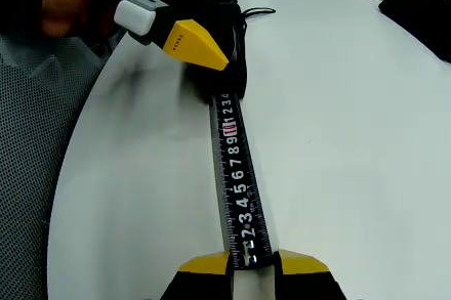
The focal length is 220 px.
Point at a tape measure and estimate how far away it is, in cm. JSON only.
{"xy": [242, 213], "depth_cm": 12.7}
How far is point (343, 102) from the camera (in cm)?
19.6
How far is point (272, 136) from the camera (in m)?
0.176
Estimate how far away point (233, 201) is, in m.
0.132
